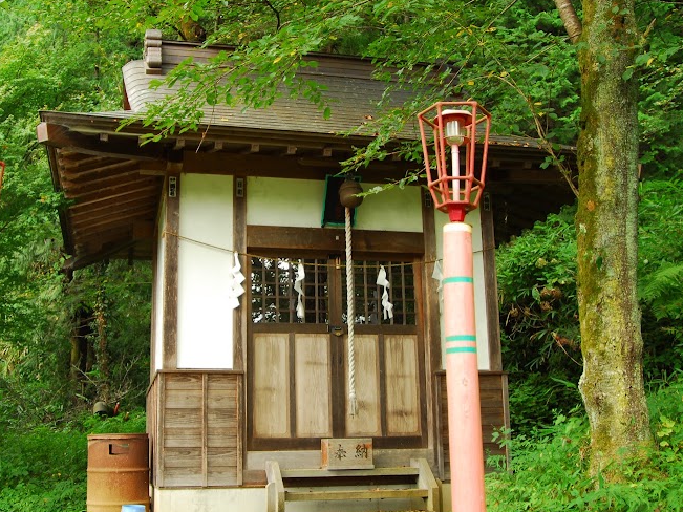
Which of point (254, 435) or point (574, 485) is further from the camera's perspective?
point (254, 435)

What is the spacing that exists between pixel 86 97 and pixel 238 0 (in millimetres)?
4623

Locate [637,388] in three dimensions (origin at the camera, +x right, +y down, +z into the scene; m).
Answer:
(2.24, 1.01, 6.21)

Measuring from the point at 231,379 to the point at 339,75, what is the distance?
4528mm

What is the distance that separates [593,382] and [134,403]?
13.5 m

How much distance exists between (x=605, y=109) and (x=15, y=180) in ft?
25.9

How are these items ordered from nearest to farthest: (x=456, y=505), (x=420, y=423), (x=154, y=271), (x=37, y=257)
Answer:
(x=456, y=505) < (x=420, y=423) < (x=154, y=271) < (x=37, y=257)

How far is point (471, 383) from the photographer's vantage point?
395cm

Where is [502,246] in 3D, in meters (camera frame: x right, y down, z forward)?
(2.95, -0.18, 15.00)

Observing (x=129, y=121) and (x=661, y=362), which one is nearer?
(x=129, y=121)

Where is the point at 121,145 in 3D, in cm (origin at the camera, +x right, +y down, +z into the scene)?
(-227, -114, 827)

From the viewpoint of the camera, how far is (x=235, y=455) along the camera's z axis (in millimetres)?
8178

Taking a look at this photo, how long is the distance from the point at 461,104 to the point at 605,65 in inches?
109

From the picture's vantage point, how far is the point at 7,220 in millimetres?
11352

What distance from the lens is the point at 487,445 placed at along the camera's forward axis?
888cm

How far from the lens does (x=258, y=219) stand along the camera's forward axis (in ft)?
29.1

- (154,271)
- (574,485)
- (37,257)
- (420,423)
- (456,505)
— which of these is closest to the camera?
(456,505)

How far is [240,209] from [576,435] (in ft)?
13.6

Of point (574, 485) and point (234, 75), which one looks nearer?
point (574, 485)

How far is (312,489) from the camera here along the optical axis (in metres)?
8.40

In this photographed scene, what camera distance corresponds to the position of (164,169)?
338 inches

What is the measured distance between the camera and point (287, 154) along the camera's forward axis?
8.61m

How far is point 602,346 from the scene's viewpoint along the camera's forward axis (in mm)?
6319
